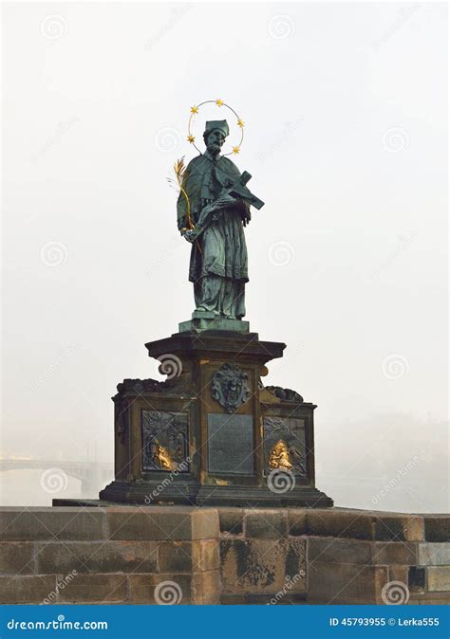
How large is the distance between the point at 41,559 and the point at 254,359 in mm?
4804

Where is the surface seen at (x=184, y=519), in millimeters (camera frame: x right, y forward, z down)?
(-483, 13750, 2391)

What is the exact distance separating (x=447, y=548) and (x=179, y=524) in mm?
3435

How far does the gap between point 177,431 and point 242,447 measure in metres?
0.99

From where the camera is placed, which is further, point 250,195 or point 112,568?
point 250,195

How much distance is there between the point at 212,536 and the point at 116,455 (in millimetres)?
2426

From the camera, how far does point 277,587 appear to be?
1496 centimetres

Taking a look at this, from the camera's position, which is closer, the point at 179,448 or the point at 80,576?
the point at 80,576

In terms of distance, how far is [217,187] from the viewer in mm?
17172

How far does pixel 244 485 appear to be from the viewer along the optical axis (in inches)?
631

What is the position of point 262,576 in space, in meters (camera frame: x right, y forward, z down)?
(0.49, 14.91, 3.34)

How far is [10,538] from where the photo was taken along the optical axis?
12992mm

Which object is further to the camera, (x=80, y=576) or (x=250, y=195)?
(x=250, y=195)

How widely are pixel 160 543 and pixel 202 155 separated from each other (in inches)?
251

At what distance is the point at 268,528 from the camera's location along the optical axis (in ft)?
49.7

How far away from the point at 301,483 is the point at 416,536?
103 inches

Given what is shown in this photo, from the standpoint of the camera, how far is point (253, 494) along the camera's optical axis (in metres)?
16.0

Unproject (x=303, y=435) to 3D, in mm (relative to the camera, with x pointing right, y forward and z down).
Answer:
(1149, 16859, 1706)

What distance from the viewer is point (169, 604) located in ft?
44.3

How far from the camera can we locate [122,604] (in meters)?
13.3

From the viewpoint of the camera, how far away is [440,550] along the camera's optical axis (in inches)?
568
